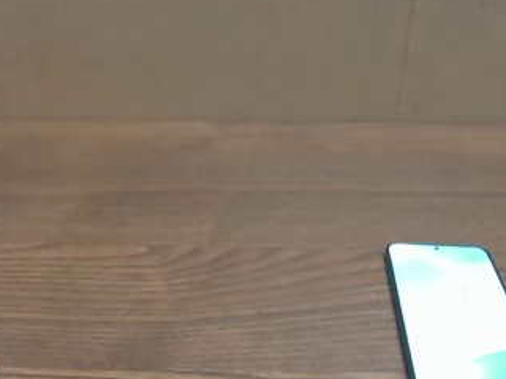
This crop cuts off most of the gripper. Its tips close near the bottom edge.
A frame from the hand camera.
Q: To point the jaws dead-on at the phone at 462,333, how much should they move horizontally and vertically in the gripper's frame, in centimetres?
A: 13 cm to the right, 15 cm down.
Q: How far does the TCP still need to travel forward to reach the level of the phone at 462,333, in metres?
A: 0.17 m.
